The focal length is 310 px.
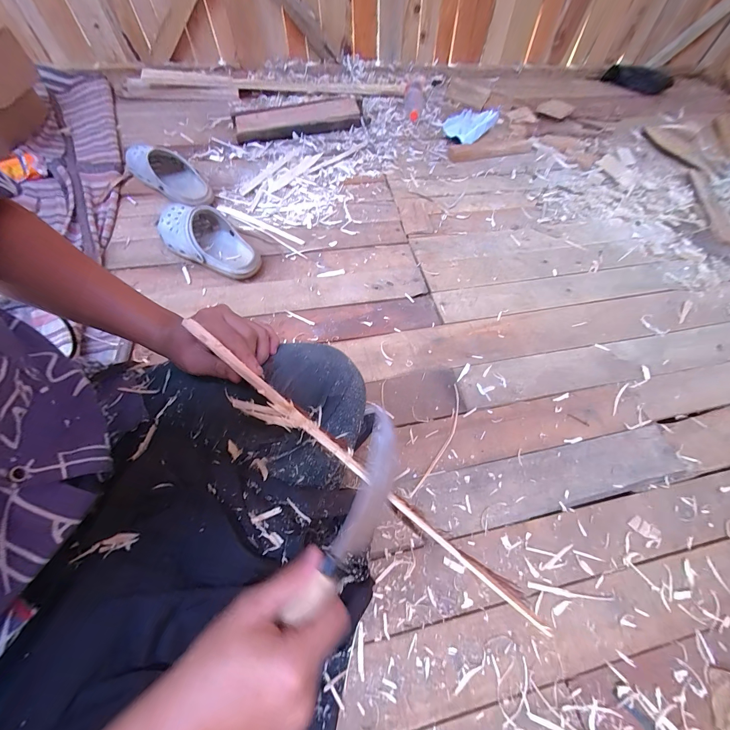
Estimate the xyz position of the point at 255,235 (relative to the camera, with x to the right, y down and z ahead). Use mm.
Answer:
(-267, -317, 757)

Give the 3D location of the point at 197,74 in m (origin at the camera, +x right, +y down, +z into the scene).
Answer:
(-0.554, -0.963, 1.026)

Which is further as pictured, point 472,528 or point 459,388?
point 459,388

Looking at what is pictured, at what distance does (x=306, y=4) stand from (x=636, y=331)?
1.444 metres

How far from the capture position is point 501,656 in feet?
1.316

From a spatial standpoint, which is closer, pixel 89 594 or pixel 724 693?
pixel 89 594

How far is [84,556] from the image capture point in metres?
0.277

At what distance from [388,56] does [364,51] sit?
146mm

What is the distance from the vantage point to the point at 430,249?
2.544 feet

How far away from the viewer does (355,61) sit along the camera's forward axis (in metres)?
1.176

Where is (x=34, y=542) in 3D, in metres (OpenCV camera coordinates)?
(-0.253, 0.136, 0.237)

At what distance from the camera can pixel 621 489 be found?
0.513 meters

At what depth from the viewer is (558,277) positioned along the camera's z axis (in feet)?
2.480

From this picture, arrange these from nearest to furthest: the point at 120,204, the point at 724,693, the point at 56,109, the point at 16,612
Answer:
1. the point at 16,612
2. the point at 724,693
3. the point at 120,204
4. the point at 56,109

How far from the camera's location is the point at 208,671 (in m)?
0.185

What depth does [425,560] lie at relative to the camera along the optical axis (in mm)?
449

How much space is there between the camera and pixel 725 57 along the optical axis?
4.309 feet

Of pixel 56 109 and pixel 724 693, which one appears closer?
pixel 724 693

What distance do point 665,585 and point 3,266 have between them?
2.914ft

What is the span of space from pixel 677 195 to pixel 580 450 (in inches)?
36.53

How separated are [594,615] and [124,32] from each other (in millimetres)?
1883

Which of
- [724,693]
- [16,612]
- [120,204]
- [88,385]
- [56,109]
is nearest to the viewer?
[16,612]

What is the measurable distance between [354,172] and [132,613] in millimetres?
1021
